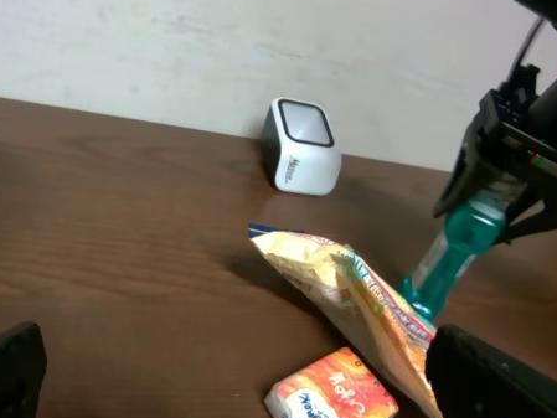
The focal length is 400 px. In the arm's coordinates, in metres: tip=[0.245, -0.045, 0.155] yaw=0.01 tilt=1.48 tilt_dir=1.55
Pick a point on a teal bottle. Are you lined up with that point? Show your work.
Teal bottle: at (474, 223)
Spot straight below the gripper: below the picture
Gap right in the picture ≈ 0.200 m
Gap up in the picture ≈ 0.184 m
Picture right, in the arm's axes = (cos(yaw), sin(yaw)) = (cos(0.01), sin(0.01)) = (1.000, 0.010)
Picture up, in the arm's axes = (-sin(yaw), cos(yaw)) = (-0.010, 1.000)
Move = gap right × picture right + gap up × picture up = 0.200 × (1.000, 0.010) + 0.184 × (-0.010, 1.000) = (0.198, 0.186) m
New position = tip + move = (0.245, -0.045) + (0.198, 0.186) = (0.443, 0.141) m
Length of the move = √(0.198² + 0.186²) = 0.272 m
Lined up (within 0.02 m)? 0.272 ≥ 0.02, so no
